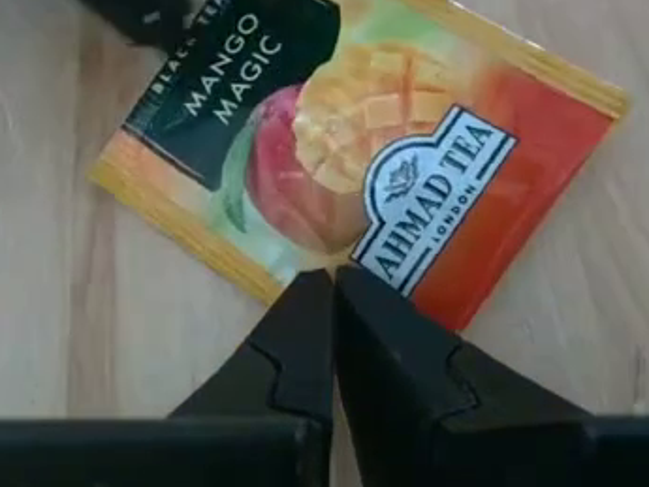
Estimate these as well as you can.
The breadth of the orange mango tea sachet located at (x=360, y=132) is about 69 mm.
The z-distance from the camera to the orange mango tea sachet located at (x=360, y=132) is 99 mm.
